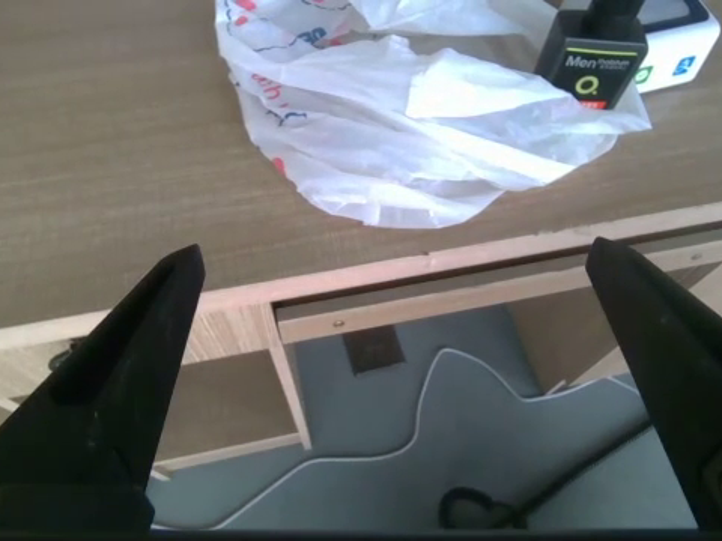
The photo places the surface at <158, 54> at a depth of 46 cm.
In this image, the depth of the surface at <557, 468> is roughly 95 cm.
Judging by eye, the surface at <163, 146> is 40 cm from the camera.
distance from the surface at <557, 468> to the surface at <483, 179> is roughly 80 cm
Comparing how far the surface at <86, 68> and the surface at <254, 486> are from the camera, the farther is the surface at <254, 486>.
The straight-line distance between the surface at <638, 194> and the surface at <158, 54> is 43 cm.
